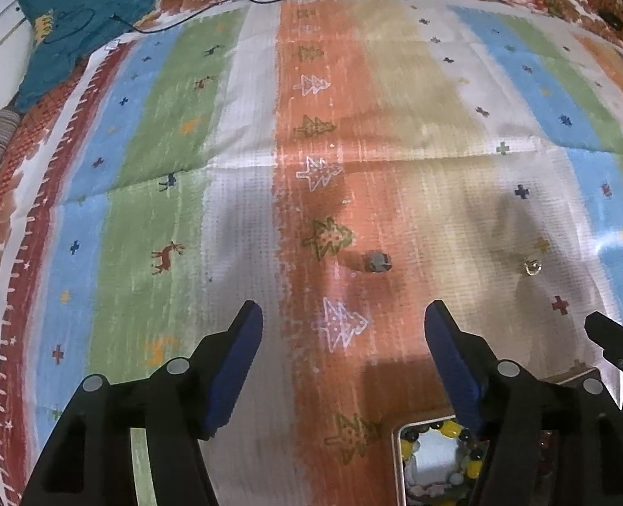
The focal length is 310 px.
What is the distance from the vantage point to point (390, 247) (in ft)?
0.792

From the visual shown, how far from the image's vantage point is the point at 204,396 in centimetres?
7.5

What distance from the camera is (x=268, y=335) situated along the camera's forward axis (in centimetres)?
21.6

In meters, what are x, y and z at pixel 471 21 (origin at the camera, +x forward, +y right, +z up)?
(0.385, 0.274, 0.407)

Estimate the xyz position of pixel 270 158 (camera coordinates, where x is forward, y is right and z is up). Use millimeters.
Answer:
(282, -40, 88)

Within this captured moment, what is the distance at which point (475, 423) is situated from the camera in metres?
0.067

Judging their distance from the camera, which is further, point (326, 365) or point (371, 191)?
point (371, 191)

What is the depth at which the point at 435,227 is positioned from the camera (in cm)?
24.5

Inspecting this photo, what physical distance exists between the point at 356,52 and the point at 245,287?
1.068 feet

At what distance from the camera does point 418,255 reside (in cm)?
23.7

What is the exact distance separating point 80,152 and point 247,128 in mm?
252

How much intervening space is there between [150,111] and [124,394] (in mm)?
374

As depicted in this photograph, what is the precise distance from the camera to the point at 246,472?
6.85 inches

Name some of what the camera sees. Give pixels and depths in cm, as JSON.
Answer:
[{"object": "striped cloth", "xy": [174, 148], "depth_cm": 29.9}]

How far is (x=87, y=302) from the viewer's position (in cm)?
23.9

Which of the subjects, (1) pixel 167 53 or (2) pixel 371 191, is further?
(1) pixel 167 53

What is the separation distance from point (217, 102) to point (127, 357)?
11.22 inches

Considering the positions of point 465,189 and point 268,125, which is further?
point 268,125
